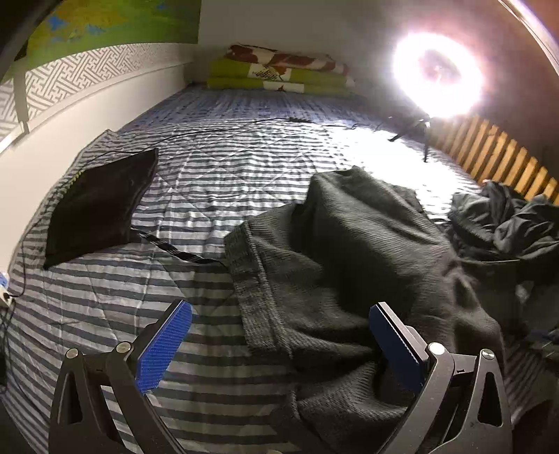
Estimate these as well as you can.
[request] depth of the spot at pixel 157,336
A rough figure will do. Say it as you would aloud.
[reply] Seventy millimetres
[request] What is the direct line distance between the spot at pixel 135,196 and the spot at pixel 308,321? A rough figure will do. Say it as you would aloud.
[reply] Three hundred thirty-five millimetres
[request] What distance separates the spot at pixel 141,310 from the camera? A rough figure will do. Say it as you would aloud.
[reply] Two hundred six millimetres
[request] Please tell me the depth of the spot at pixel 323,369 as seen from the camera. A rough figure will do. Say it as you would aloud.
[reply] One hundred seventy-four millimetres
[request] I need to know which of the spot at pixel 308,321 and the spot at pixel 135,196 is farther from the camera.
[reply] The spot at pixel 135,196
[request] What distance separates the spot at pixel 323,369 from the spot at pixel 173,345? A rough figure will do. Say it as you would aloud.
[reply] One hundred fifty millimetres
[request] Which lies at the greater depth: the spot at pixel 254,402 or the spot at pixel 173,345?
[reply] The spot at pixel 254,402
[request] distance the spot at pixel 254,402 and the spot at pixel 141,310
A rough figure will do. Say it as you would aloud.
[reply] One hundred sixty-three millimetres
